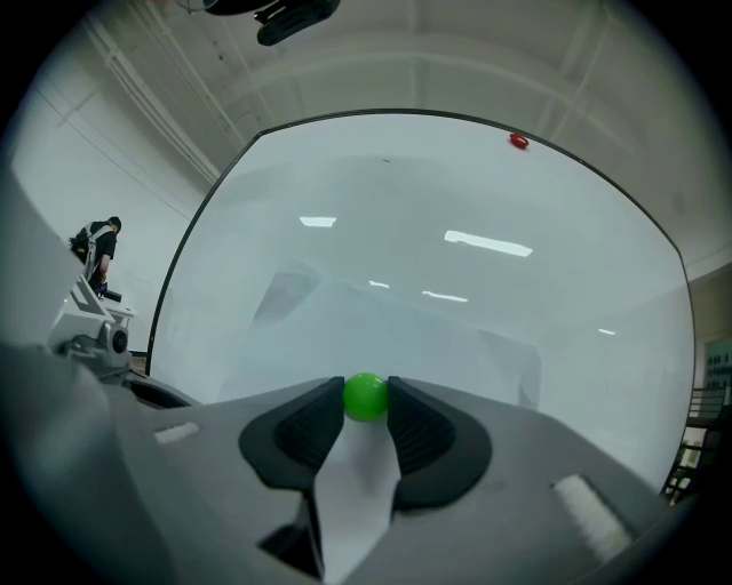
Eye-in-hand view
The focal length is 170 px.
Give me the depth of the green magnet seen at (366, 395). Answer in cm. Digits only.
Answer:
10.4
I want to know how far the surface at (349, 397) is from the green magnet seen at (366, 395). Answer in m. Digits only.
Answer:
0.011
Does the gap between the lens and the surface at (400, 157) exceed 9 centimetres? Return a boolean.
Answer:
true
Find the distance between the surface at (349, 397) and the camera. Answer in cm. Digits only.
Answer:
10.4
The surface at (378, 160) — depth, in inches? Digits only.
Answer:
6.5
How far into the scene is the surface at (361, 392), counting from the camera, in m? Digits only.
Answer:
0.104
